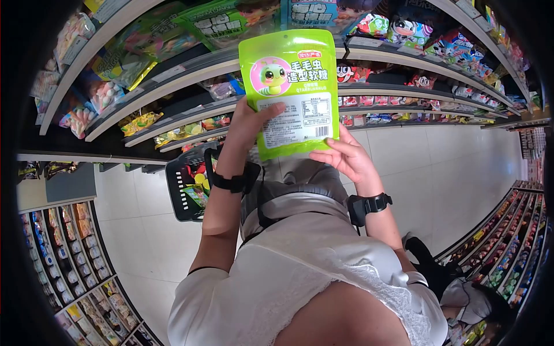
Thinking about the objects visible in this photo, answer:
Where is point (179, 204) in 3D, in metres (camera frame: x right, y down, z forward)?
(-0.665, 0.171, 0.942)

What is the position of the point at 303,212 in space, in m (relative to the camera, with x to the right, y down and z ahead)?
(0.034, 0.075, 0.377)

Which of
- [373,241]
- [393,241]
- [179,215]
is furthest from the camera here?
[179,215]

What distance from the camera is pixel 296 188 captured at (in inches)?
17.63

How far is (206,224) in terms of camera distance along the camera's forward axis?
34.2 centimetres

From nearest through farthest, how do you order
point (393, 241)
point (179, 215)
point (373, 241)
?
point (373, 241) < point (393, 241) < point (179, 215)

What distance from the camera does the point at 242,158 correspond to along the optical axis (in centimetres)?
33.4

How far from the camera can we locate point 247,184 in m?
0.397

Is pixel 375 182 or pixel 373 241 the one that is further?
pixel 375 182

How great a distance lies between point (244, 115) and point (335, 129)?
0.183 m

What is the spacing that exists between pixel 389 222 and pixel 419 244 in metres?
1.405

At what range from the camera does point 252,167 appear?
15.88 inches

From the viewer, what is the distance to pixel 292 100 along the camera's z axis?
30.3 centimetres

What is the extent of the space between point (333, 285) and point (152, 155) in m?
1.201

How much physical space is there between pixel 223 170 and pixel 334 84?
0.264 meters

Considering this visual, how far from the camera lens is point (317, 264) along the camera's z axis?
0.655ft

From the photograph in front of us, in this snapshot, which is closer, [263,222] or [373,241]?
[373,241]

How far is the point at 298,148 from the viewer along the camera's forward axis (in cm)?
35.7

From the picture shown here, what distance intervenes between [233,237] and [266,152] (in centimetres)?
19.3

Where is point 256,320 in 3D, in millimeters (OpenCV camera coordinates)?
(-31, 147, 136)

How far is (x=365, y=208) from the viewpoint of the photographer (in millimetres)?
350

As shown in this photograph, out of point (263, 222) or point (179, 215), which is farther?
point (179, 215)

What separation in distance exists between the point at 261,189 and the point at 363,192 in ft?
0.931
